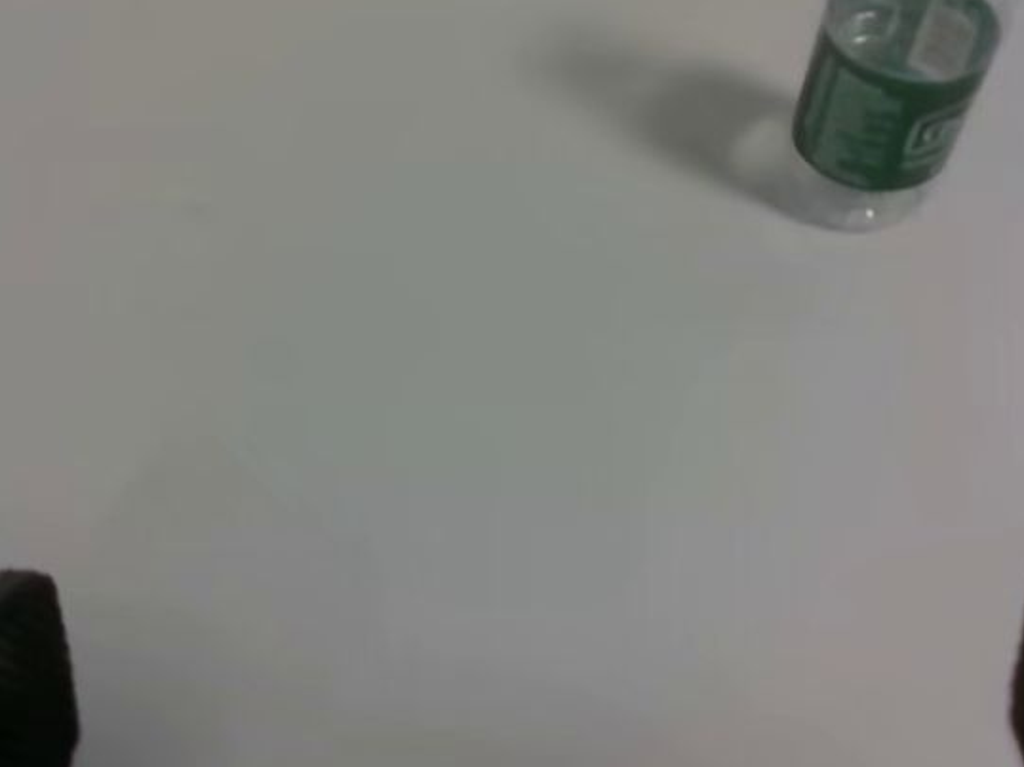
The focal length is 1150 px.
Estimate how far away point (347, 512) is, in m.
0.378
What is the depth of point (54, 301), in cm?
43.7
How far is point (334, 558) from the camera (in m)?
0.367
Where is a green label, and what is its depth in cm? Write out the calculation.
Position in the image: (908, 37)
Edge pixels: (815, 53), (970, 105)
Span in pixels = √((970 - 815)² + (105 - 53)²) = 163 px
Real span ≈ 5.5 cm
Depth = focal length × real span / span in pixels = 1150 × 5.5 / 163 = 38.8 cm
